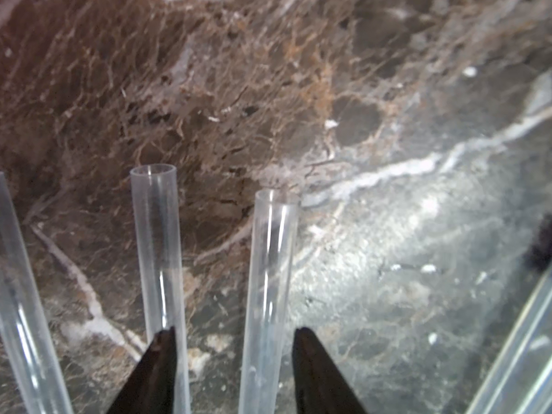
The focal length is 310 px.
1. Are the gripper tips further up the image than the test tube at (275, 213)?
no
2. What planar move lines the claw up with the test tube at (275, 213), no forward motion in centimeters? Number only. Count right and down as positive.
1.7, -2.3
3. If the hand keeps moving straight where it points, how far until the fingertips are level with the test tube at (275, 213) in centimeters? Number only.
3.3
